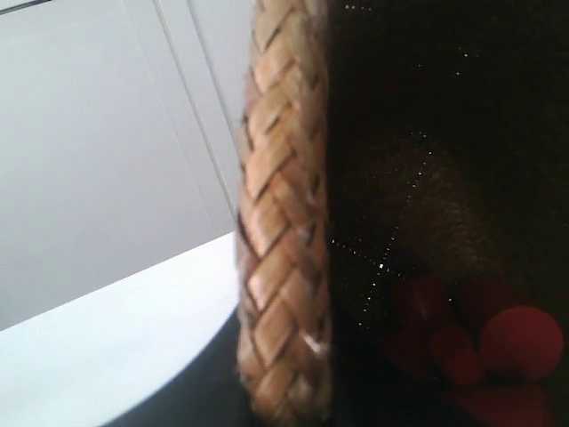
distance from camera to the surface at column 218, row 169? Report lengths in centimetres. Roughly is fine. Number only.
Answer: 75
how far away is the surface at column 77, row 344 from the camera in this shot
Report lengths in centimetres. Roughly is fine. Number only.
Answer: 58
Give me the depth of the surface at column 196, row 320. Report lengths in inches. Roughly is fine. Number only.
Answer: 22
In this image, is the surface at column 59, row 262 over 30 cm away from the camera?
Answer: Yes.
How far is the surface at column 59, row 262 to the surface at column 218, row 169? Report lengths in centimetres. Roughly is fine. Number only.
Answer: 32
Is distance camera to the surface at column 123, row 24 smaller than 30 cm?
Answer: No.
